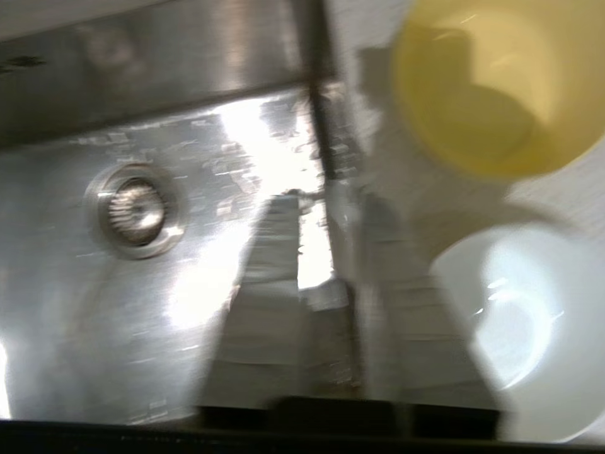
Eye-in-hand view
Could you check if the sink at (74, 264) is closer to the camera than 1.1 meters?
yes
distance from point (259, 112) to the sink at (74, 264), in metres?
Somewhere around 0.303 meters.
From the camera, how far is point (36, 349), in metres?
0.507 meters or so.
Estimate how far from the lens point (259, 112) is. Answer in metres.
Approximately 0.483 meters.
What's the range from the camera to point (50, 266), in metres?
The depth is 0.507 meters.
Estimate, in the real 3D scene, the distance from point (14, 292) to point (36, 349). Answer in metres.
approx 0.079 meters
